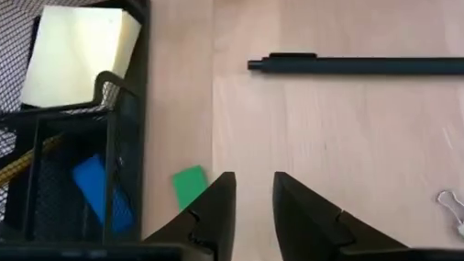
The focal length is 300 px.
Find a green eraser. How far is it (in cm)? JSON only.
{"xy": [190, 187], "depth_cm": 19.0}
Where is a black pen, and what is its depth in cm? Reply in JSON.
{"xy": [381, 63], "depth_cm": 17.4}
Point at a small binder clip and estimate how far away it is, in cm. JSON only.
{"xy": [462, 219], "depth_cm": 15.1}
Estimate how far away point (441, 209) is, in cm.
15.4
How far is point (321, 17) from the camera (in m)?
0.195
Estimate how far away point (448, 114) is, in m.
0.164
